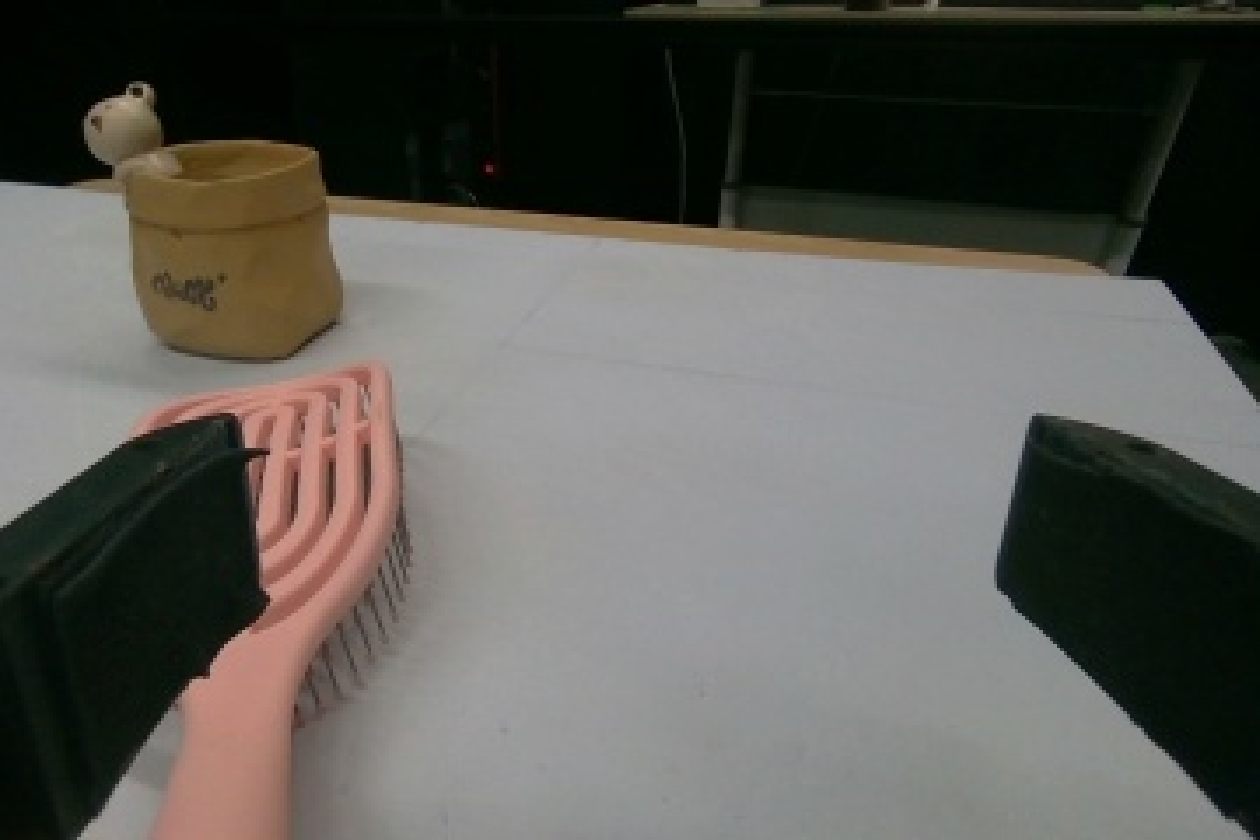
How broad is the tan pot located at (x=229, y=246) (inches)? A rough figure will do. I'd say 3 inches.
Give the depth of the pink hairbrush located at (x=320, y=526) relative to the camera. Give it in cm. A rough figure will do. It's roughly 18 centimetres from the lens.
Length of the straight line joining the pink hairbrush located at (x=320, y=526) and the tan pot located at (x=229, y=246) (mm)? About 163 millimetres.
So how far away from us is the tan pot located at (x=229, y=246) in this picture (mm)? It's roughly 291 millimetres from the lens.
